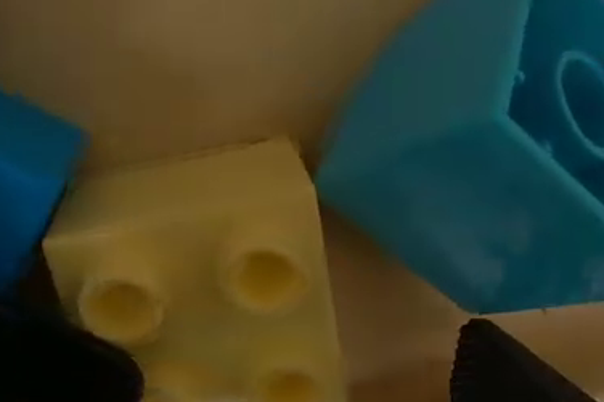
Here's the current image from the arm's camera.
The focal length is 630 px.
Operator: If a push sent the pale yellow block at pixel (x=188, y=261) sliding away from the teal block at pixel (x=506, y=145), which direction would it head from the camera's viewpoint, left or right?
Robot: Left.
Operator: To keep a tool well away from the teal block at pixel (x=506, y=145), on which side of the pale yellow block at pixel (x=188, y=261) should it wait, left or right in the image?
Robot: Left.
